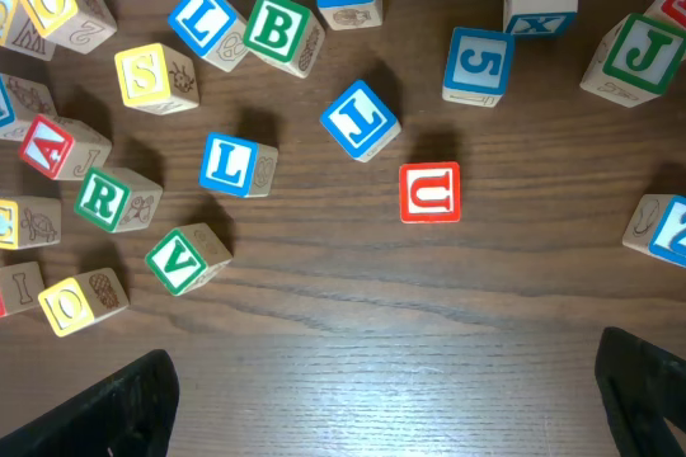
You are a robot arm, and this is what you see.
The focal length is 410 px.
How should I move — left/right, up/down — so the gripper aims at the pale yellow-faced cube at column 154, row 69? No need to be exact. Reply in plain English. Slide 12 centimeters to the left and 6 centimeters up.
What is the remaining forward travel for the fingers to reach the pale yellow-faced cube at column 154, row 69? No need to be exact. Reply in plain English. I'd say 17 centimeters.
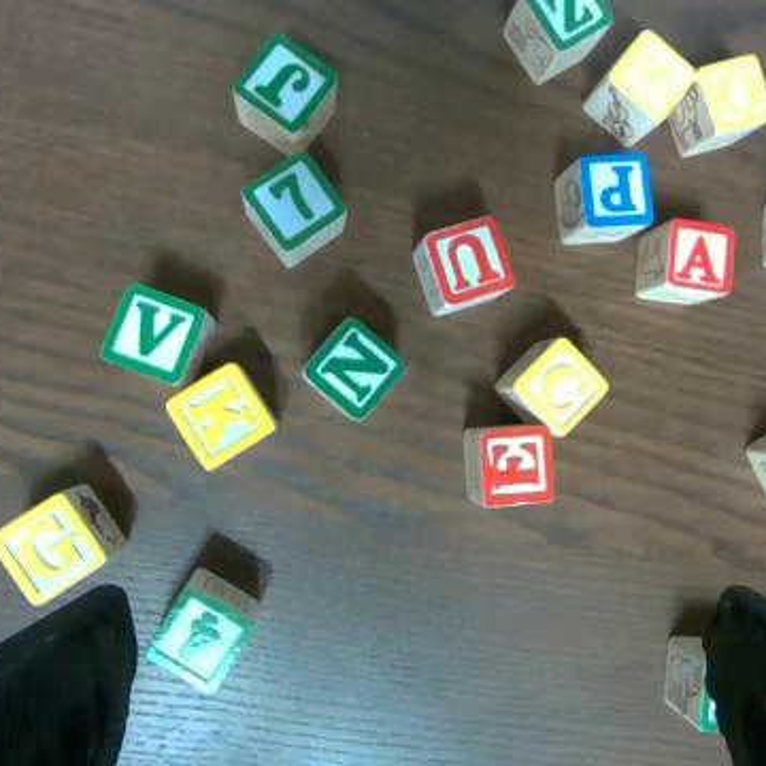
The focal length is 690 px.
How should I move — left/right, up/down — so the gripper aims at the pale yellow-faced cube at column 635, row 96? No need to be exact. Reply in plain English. Slide 9 centimeters to the right and 5 centimeters up.
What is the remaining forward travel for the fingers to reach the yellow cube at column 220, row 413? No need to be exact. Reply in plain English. I'd say 15 centimeters.
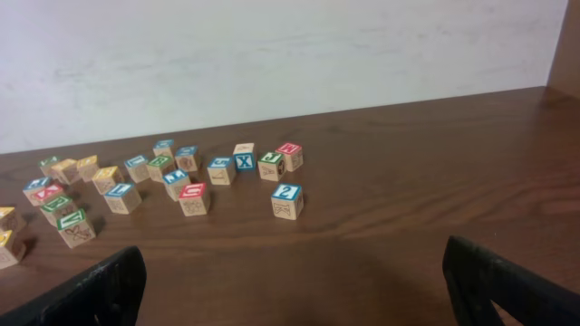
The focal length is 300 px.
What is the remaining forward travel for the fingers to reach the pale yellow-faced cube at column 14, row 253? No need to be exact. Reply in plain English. I'd say 19 centimeters.
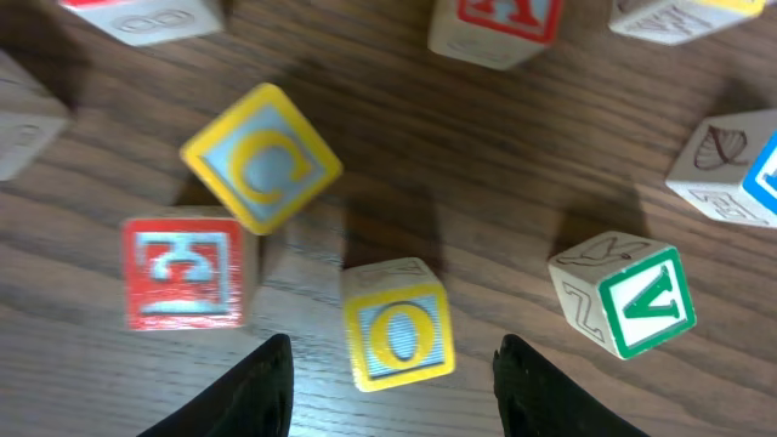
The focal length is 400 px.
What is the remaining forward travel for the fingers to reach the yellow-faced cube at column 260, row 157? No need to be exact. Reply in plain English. I'd say 3 centimeters.
